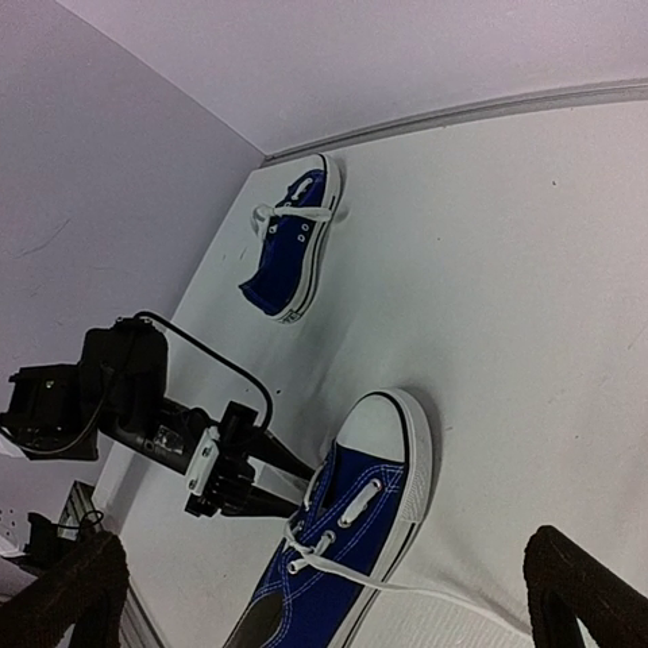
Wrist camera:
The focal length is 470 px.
To line up with the blue shoe located at (353, 529), the gripper must shift right.
Along the gripper's pointing direction, the blue shoe located at (353, 529) lies ahead of the fingertips by 145 millimeters.
